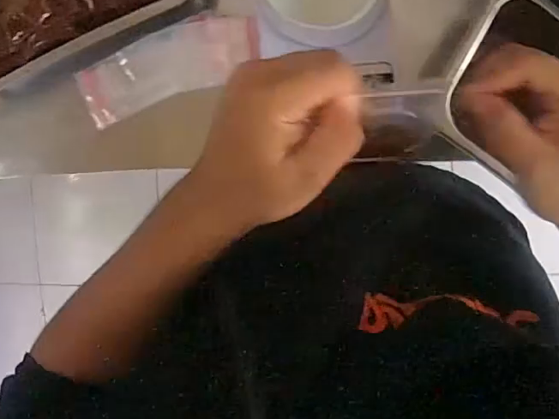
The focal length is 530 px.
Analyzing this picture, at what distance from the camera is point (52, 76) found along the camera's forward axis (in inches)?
21.23

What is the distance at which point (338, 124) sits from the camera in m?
0.275

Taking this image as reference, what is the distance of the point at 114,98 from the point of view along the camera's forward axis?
550 millimetres

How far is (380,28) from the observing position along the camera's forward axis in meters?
0.516

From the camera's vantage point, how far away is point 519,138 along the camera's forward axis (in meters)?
0.268
